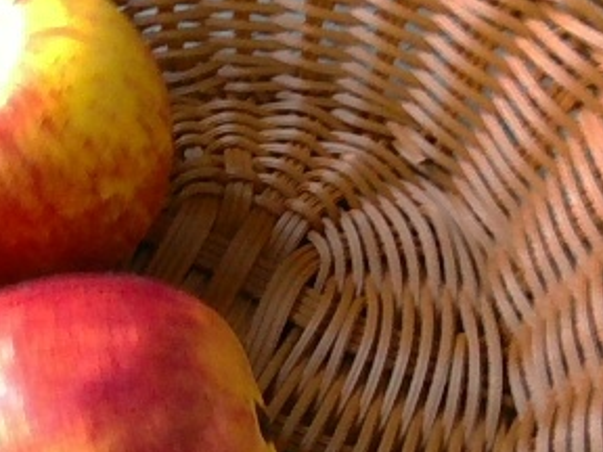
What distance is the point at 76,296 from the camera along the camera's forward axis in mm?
147

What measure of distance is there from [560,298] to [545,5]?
6.8 cm

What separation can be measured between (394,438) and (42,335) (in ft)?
0.322

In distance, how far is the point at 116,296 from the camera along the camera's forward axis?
148mm

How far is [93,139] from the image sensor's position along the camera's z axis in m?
0.166

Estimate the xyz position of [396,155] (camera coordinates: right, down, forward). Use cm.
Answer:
(2.7, -2.0, 24.6)

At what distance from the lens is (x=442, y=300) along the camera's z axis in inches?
8.72

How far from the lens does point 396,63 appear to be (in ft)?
0.780

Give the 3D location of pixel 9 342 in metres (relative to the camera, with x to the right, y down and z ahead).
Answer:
(-0.049, 0.020, 0.137)

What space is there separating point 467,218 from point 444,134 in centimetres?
2.4

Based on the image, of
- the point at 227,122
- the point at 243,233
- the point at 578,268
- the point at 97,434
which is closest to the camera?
the point at 97,434

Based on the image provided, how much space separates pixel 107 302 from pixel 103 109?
0.044 m

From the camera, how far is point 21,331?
0.454 feet

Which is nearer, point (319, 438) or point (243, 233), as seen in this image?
point (319, 438)

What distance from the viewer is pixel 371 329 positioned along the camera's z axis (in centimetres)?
21.5

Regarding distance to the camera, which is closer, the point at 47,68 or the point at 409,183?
the point at 47,68

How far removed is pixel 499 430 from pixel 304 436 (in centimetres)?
4.7

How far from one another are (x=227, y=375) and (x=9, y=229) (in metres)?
0.055

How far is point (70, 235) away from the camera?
0.557 ft

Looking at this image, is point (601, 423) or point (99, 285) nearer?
point (99, 285)

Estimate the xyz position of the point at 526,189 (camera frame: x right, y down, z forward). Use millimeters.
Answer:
(56, -9, 218)

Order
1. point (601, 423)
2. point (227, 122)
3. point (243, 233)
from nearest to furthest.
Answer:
point (601, 423), point (243, 233), point (227, 122)

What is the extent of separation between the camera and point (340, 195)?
0.236 meters
